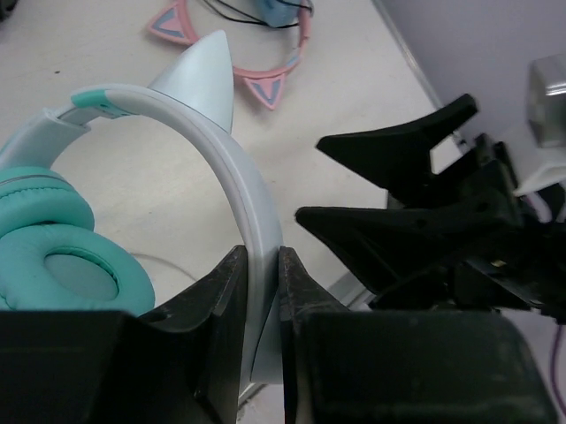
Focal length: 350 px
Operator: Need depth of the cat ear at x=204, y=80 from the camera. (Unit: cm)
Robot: The depth is 16.6 cm.
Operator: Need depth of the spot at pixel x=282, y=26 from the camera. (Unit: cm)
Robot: The depth is 47.2 cm.
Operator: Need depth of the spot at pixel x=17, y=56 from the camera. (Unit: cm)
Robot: The depth is 35.1 cm.
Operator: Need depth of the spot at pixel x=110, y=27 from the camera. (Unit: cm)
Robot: The depth is 39.3 cm.
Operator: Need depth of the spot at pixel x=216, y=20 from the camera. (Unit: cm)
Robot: The depth is 44.8 cm.
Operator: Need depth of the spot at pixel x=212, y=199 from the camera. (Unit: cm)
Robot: The depth is 40.8 cm.
